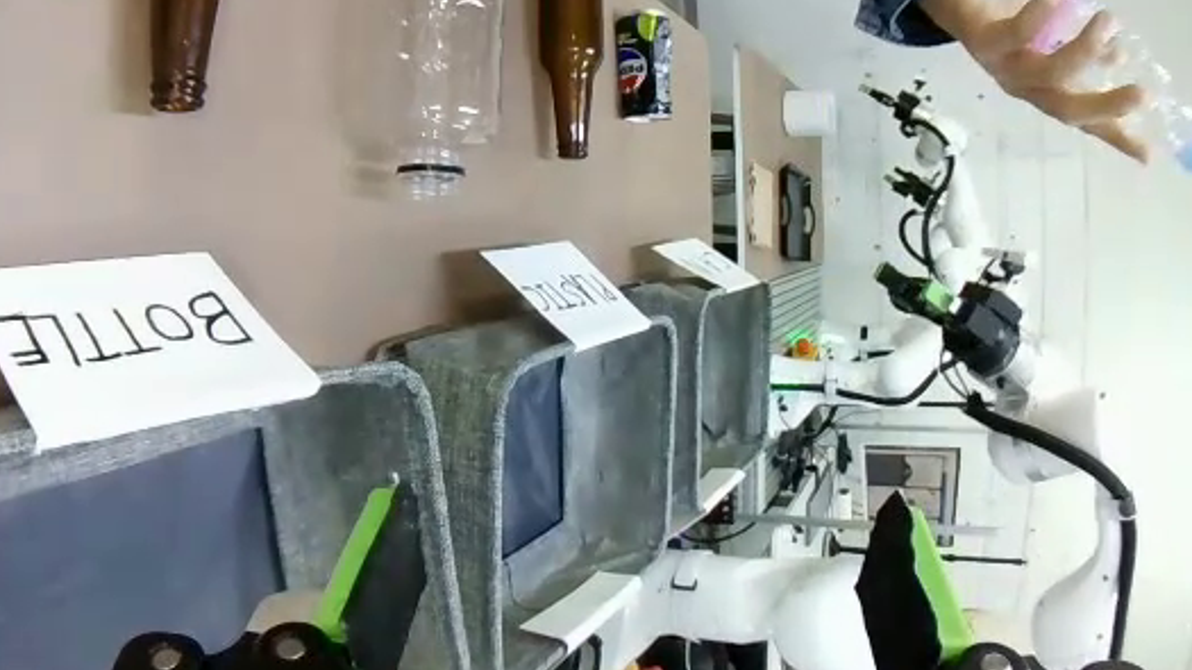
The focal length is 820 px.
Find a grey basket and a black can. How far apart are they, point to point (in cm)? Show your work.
Grey basket: at (337, 444), depth: about 42.5 cm
Black can: at (643, 35), depth: about 80.1 cm
Difference across the image: about 40.1 cm
Depth difference = 80.1 - 42.5 = 37.6 cm
Straight-line distance = sqrt(difference across the image^2 + depth difference^2) = sqrt(40.1^2 + 37.6^2) = 55.0 cm
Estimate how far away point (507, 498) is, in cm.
63.2
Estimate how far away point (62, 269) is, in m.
0.292
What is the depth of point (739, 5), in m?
3.873
